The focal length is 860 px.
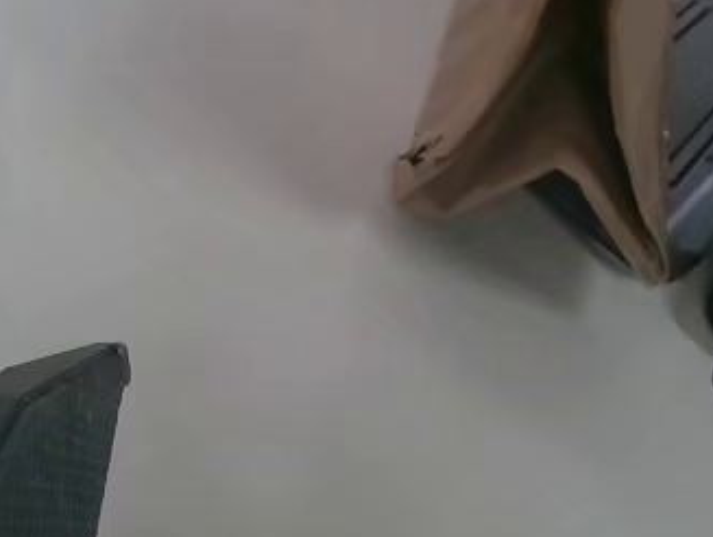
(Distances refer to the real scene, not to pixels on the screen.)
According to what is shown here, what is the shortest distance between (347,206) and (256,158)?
0.090 ft

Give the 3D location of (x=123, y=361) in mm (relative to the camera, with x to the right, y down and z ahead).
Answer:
(-28, 11, 104)

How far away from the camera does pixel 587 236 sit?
9.84 inches

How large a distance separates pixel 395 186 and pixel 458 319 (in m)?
0.041

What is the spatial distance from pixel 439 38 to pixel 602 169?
0.340 feet

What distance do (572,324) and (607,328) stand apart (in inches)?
0.42

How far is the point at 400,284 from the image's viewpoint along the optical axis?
8.48 inches

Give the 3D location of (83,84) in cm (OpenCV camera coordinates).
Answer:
(-7.2, -4.8, 22.7)

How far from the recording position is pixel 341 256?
21.6 centimetres

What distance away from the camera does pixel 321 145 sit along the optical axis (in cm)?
23.8

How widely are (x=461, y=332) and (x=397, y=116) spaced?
75 millimetres

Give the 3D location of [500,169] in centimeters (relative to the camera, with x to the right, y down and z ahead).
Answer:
(3.4, -2.4, 20.8)

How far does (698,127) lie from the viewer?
28.9 cm

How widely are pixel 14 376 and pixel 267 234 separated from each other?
0.130 m

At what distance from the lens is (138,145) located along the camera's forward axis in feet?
0.719

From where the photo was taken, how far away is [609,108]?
201 mm

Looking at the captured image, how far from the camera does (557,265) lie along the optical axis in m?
0.238

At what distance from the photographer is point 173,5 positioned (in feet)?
0.841
